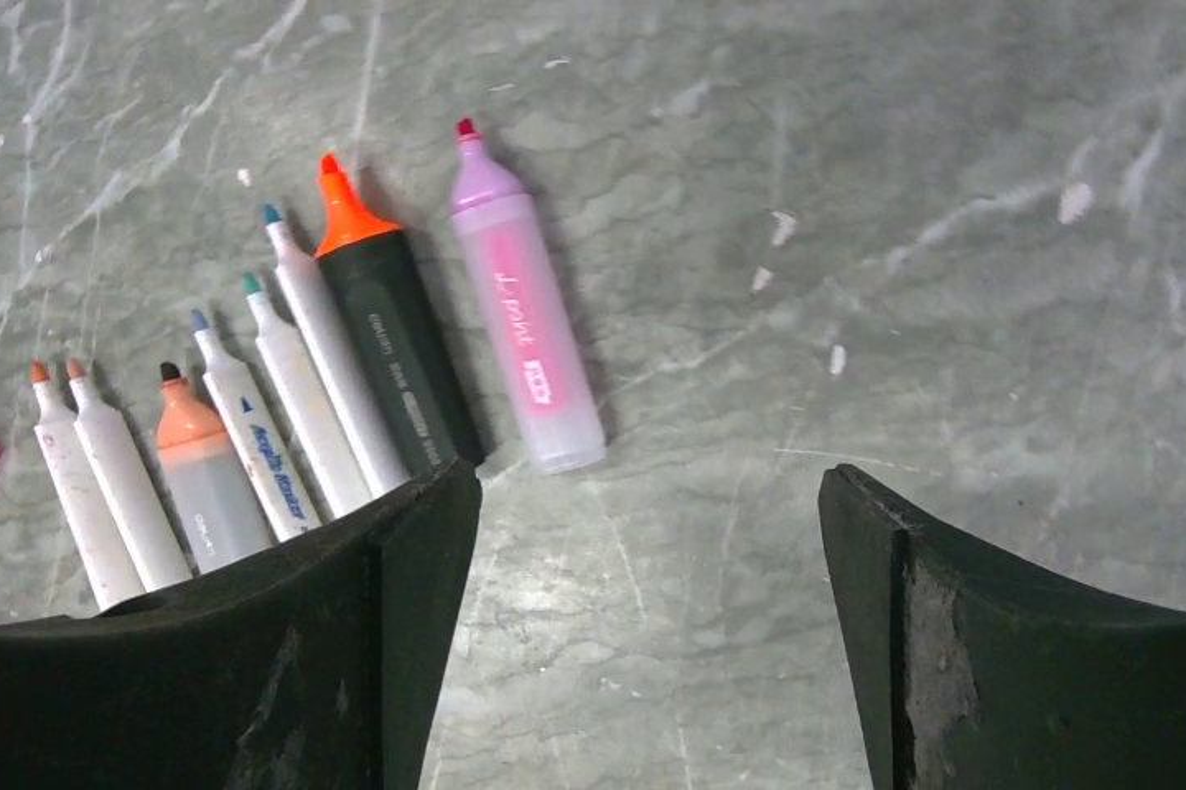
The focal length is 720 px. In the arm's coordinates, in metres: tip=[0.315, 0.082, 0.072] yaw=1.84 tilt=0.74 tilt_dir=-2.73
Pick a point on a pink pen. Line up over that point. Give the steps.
Pink pen: pixel (491, 204)
Spot straight below the gripper: (687, 423)
Offset right in the picture ≈ -0.051 m
Offset up in the picture ≈ 0.063 m
Picture right, in the arm's axes = (cos(yaw), sin(yaw)) = (cos(1.84), sin(1.84)) = (-0.266, 0.964)
Picture up, in the arm's axes = (-sin(yaw), cos(yaw)) = (-0.964, -0.266)
Move = offset right * picture right + offset up * picture up = -0.051 * (-0.266, 0.964) + 0.063 * (-0.964, -0.266) = (-0.047, -0.066) m
Target = tip + move = (0.315, 0.082) + (-0.047, -0.066) = (0.268, 0.016) m
Distance to move = sqrt((-0.047)^2 + (-0.066)^2) = 0.081 m
Lined up already (within 0.02 m)? 0.081 >= 0.02, so no
